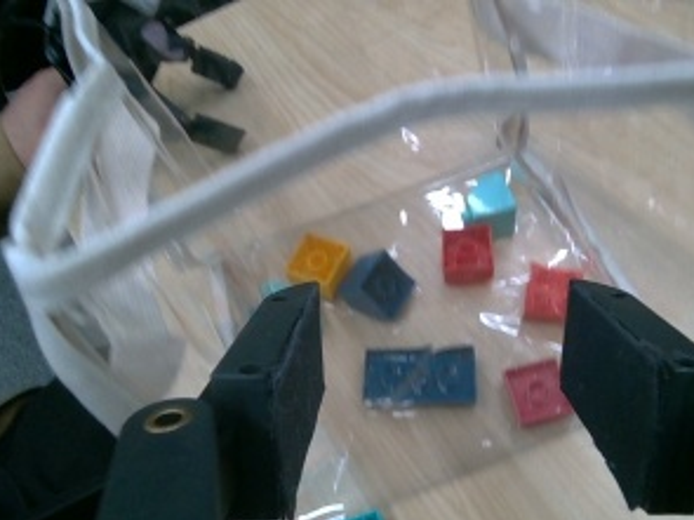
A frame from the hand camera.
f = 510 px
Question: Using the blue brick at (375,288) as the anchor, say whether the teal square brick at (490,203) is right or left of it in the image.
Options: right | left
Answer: right

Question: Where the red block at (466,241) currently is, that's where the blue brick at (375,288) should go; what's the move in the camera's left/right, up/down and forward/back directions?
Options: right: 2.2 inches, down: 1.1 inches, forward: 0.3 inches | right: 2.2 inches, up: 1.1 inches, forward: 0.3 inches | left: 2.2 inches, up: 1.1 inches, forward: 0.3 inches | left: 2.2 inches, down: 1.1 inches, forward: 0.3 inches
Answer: right: 2.2 inches, up: 1.1 inches, forward: 0.3 inches

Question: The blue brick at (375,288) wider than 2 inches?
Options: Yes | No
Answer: No

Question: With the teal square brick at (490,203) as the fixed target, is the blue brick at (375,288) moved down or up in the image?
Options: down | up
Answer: up

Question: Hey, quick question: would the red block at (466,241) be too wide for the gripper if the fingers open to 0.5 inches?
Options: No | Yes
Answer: Yes

